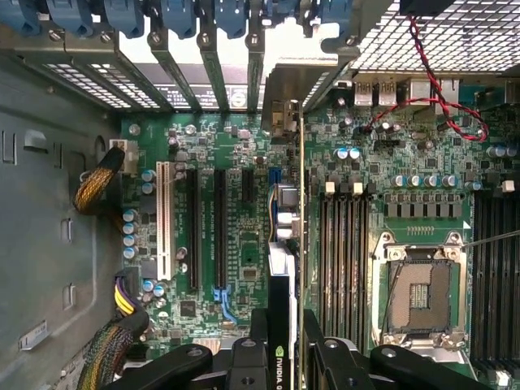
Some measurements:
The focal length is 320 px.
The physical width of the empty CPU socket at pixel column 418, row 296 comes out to 47 mm.
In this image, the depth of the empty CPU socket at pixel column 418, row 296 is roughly 253 mm.
